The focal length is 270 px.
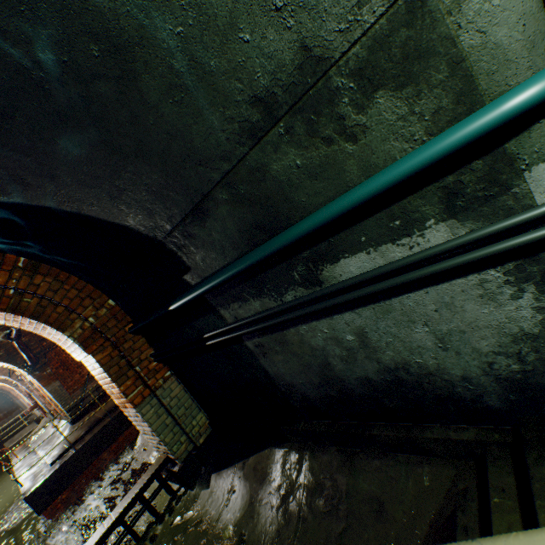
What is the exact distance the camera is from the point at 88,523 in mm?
8648

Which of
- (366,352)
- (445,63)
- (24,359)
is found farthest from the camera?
(24,359)

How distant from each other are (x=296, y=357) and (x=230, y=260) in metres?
1.15

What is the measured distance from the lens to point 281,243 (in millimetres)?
1908

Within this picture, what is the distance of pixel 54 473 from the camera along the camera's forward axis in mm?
8461

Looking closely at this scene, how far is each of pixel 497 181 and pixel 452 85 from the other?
49cm

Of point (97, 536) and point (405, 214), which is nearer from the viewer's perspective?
point (405, 214)

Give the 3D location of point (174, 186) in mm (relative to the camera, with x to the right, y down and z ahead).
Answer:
(-781, -680, 2164)

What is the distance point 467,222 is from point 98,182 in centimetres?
269

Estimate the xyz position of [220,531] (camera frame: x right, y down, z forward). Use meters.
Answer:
(-0.61, 3.02, 3.18)

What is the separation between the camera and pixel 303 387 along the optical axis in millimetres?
2848

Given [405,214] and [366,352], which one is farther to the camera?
[366,352]

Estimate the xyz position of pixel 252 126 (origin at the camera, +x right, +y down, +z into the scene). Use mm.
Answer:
(-121, -885, 1650)

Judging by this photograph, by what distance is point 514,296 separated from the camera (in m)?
1.50

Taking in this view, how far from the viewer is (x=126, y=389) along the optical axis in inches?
154

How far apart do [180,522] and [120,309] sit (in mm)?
3022

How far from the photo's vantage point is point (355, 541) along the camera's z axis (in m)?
2.26

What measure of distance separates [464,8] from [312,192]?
0.99 meters

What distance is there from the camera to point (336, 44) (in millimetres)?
1269

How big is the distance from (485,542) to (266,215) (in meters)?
1.83

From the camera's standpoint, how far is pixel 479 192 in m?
1.35

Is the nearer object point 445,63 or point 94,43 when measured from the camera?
point 445,63

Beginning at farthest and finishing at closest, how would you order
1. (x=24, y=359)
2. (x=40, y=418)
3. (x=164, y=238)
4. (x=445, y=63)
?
(x=40, y=418), (x=24, y=359), (x=164, y=238), (x=445, y=63)
